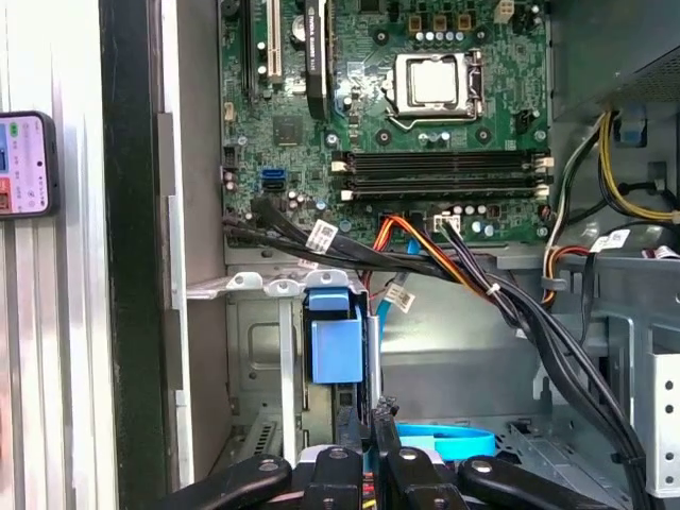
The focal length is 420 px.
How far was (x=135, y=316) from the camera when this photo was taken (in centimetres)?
15.6

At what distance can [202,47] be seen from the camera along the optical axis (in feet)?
0.894

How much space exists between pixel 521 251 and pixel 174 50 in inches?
10.73

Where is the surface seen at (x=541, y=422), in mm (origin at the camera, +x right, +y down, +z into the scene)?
(161, 130, 333)

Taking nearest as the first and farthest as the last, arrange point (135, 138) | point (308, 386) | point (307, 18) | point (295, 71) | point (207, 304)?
1. point (135, 138)
2. point (308, 386)
3. point (307, 18)
4. point (207, 304)
5. point (295, 71)

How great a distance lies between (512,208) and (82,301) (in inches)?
13.47

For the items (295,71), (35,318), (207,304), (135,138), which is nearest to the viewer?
(135,138)

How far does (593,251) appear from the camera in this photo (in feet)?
0.843

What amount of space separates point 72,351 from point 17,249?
0.299 ft

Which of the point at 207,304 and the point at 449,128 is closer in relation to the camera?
the point at 207,304

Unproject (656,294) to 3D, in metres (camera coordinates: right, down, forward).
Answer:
(0.162, 0.018, 0.214)

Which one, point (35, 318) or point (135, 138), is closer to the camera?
point (135, 138)

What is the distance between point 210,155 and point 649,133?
1.101ft

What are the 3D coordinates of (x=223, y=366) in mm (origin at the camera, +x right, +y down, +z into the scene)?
(-85, 78, 307)

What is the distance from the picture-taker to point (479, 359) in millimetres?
336

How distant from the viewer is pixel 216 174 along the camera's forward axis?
294 mm

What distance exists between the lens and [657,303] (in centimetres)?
21.3

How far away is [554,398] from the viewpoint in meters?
0.276

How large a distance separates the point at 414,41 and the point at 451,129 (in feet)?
0.229

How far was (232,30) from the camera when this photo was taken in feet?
1.011

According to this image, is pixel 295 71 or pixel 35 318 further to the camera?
pixel 35 318

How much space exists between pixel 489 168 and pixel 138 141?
241 millimetres

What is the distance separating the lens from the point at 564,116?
0.316 m
